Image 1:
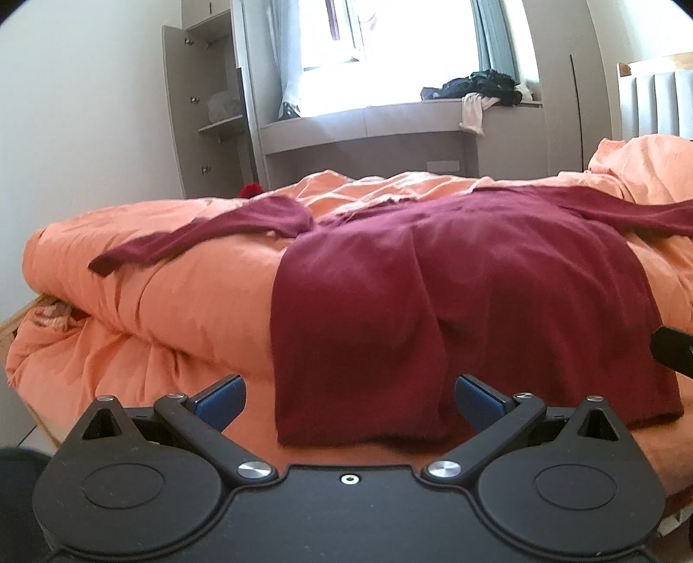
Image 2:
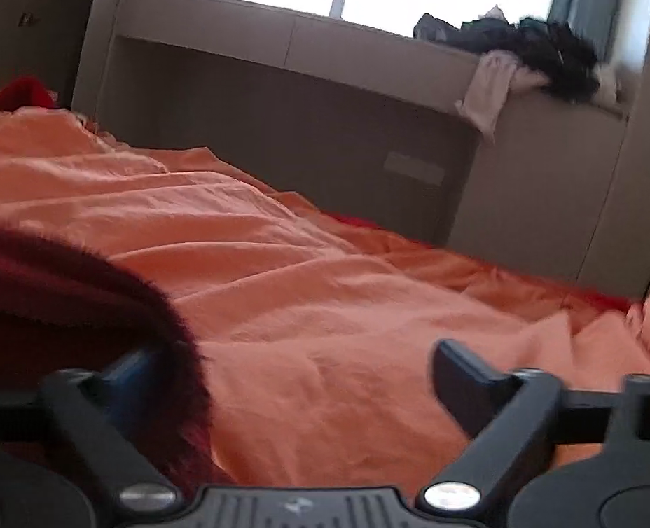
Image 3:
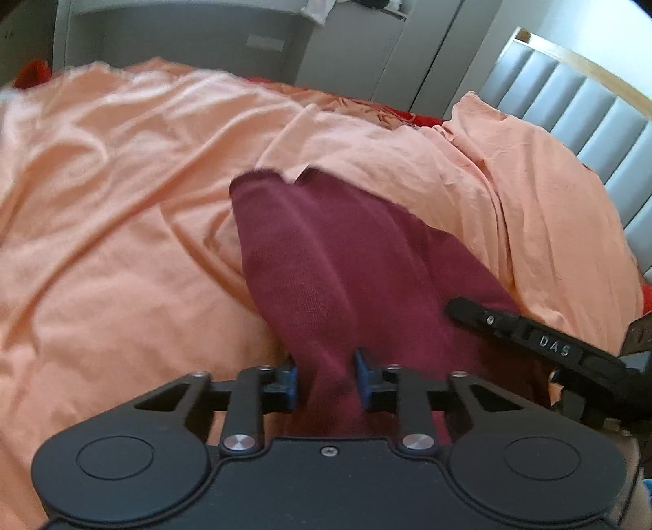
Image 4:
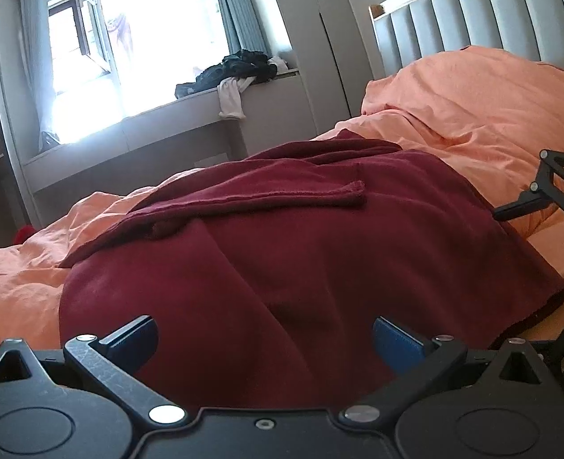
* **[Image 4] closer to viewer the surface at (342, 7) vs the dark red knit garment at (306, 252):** dark red knit garment at (306, 252)
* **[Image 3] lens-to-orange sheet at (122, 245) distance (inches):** 8.2
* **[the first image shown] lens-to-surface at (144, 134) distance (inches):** 59.4
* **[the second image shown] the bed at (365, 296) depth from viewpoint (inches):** 18.6
